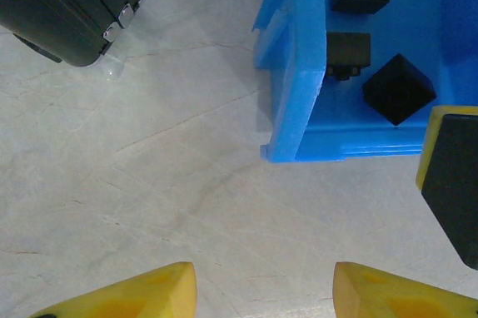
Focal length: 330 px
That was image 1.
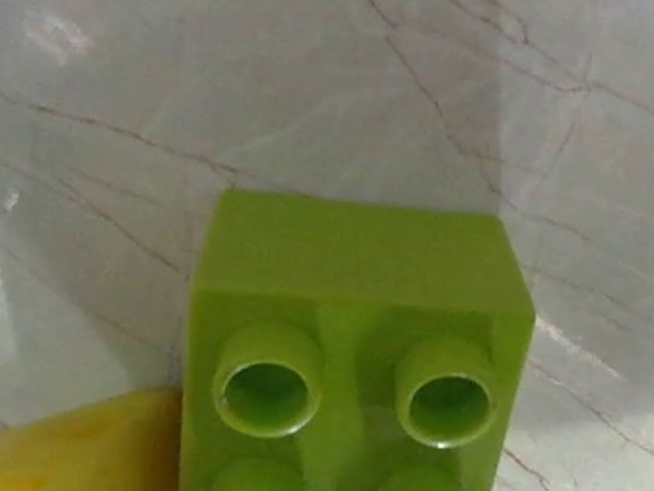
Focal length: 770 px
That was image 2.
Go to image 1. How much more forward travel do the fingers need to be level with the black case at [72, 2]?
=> The approach-axis offset between the TCP and the black case at [72, 2] is 8.0 centimeters.
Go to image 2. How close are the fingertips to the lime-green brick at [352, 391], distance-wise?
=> The gap between the jaw tips and the lime-green brick at [352, 391] is about 2.9 centimeters.
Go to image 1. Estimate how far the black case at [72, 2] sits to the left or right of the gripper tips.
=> In the left-right direction, the black case at [72, 2] is displaced from the claw by 7.9 centimeters left.
